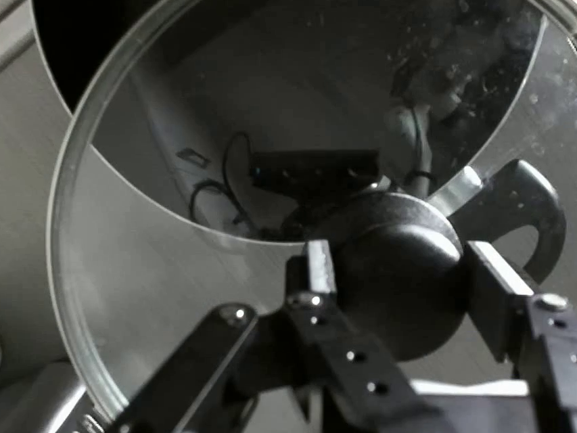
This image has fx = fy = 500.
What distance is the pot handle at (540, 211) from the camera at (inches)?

approximately 8.3 inches

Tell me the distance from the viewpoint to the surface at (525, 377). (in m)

approximately 0.115 metres

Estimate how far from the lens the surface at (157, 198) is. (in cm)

approximately 21.1 centimetres

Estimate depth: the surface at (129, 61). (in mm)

approximately 198 millimetres

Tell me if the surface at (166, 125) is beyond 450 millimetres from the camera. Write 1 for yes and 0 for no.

0

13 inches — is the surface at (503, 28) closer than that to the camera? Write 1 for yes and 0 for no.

1

